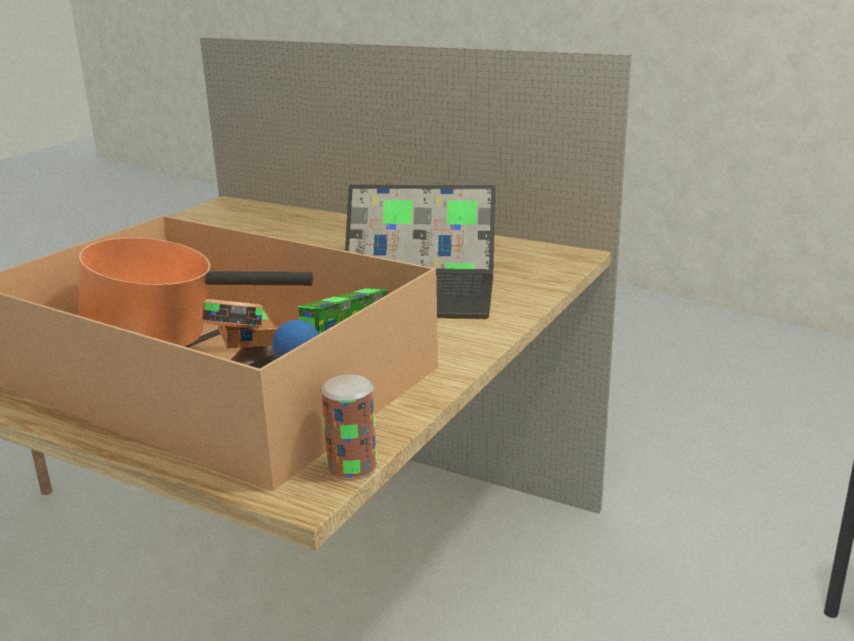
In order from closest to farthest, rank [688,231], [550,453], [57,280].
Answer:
[57,280] → [550,453] → [688,231]

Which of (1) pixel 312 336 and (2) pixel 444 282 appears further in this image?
(2) pixel 444 282

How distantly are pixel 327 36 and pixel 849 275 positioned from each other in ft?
8.429

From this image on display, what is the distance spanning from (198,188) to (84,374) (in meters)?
4.066

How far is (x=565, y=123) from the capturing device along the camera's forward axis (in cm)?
186.9

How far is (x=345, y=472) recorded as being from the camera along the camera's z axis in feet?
3.724

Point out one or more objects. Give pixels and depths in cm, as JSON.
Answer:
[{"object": "can", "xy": [349, 426], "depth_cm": 110.8}]

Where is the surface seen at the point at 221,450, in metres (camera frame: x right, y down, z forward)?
(-0.266, 0.168, 1.152)

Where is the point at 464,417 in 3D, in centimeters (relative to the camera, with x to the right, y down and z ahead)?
(9.7, 24.9, 228.7)

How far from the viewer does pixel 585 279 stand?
5.902 feet

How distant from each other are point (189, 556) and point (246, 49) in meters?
1.237

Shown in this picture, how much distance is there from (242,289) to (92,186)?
4.057 meters

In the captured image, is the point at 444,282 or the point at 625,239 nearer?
the point at 444,282

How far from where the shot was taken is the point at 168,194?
5.041 metres

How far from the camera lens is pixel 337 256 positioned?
1.459 m

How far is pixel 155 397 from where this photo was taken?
1.190m

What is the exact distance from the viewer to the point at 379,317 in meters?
1.256

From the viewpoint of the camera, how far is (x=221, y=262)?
1614 mm
